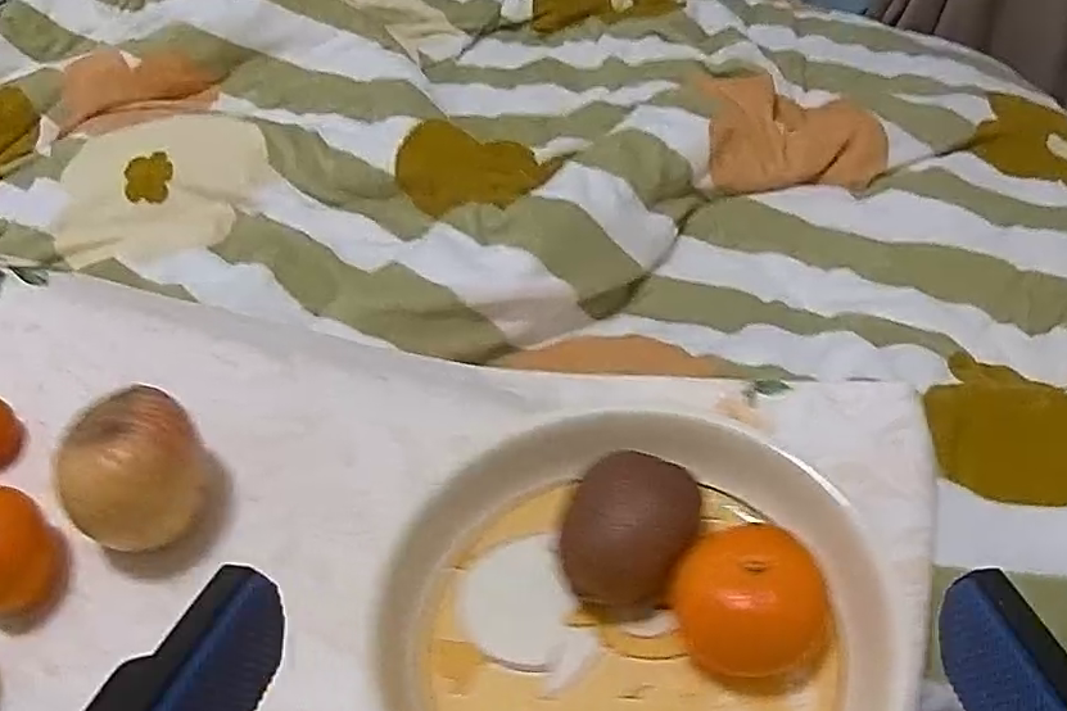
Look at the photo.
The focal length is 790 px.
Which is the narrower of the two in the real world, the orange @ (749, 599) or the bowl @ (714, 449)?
orange
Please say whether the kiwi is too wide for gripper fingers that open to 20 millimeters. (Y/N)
Y
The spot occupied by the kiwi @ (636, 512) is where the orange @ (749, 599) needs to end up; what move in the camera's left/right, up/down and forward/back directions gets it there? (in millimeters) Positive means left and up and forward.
+38, +26, +27
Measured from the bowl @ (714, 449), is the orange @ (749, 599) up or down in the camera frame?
down
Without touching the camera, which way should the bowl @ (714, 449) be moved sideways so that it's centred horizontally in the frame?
left
